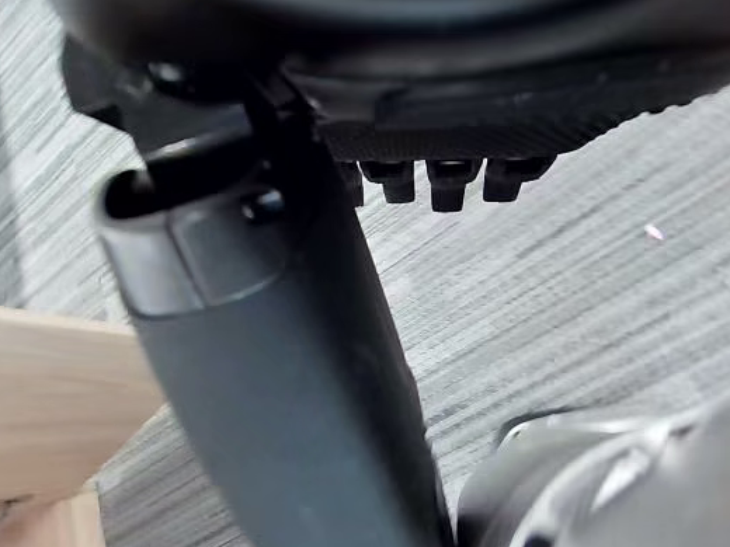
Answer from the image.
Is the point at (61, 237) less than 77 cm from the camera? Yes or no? No.
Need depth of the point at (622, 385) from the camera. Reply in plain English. Somewhere near 50.5 cm.
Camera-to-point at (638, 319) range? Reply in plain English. The camera is 51.0 cm from the point at (638, 319).
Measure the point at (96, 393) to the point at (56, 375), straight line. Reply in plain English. The distance is about 9.2 cm.
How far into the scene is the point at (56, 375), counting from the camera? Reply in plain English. 56.2 cm, roughly.
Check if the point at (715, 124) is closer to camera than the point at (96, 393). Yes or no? Yes.
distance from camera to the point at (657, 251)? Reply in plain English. It's roughly 51.4 cm from the lens.
